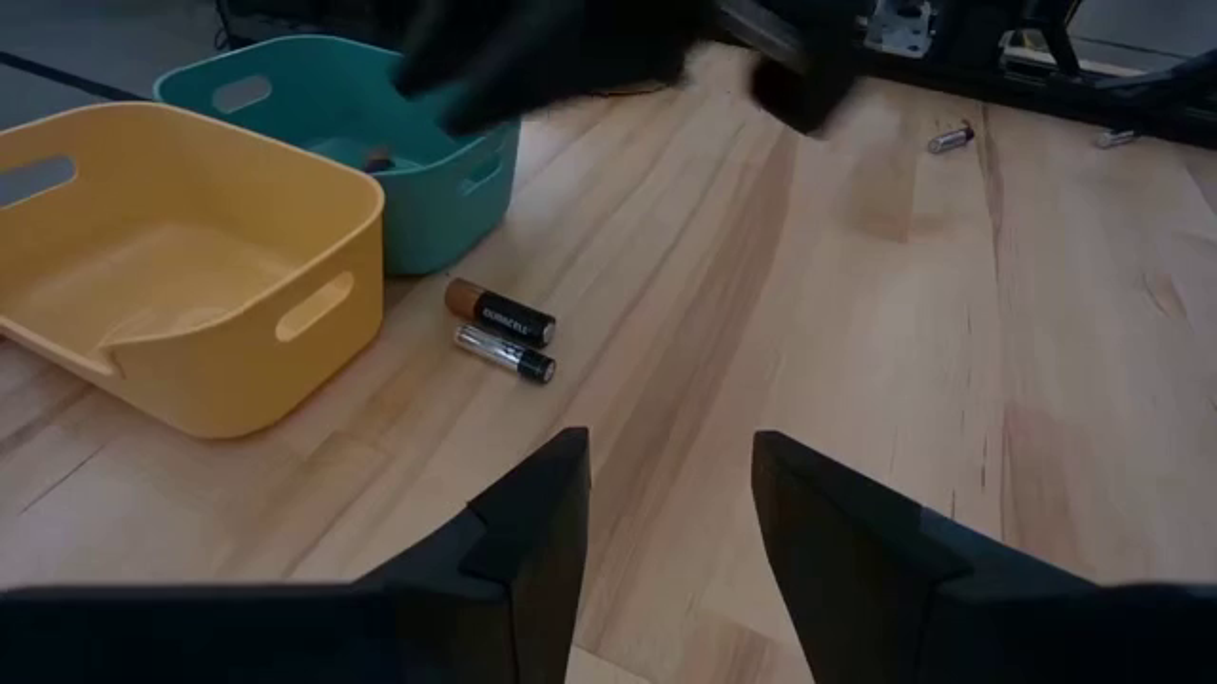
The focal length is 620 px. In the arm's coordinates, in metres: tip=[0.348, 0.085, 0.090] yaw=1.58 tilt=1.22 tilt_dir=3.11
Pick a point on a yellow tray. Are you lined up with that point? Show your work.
Yellow tray: pixel (172, 285)
Where the gripper would land if it went straight down: (614, 674)
Error right in the picture ~ -0.195 m
Error up in the picture ~ 0.148 m
Picture right, in the arm's axes = (cos(yaw), sin(yaw)) = (cos(1.58), sin(1.58)) = (-0.009, 1.000)
Picture up, in the arm's axes = (-sin(yaw), cos(yaw)) = (-1.000, -0.009)
Move = error right * picture right + error up * picture up = -0.195 * (-0.009, 1.000) + 0.148 * (-1.000, -0.009) = (-0.146, -0.196) m
New position = tip + move = (0.348, 0.085) + (-0.146, -0.196) = (0.202, -0.111) m
Length of the move = sqrt((-0.146)**2 + (-0.196)**2) = 0.244 m
Lined up (within 0.02 m)? 0.244 >= 0.02, so no
